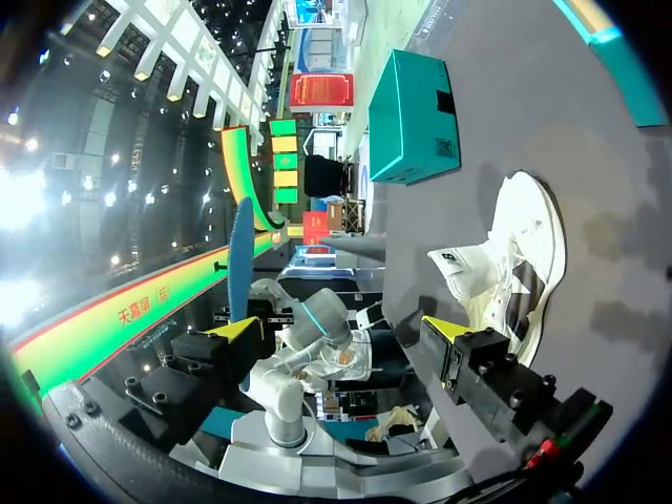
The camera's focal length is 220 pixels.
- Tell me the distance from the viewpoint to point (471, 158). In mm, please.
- 371 mm
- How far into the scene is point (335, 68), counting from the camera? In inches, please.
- 235.5 in
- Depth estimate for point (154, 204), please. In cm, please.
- 417.5 cm
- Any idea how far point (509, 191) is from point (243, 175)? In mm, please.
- 7882 mm
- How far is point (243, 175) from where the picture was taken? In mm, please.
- 6903 mm
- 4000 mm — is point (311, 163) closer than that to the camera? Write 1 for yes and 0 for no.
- 0
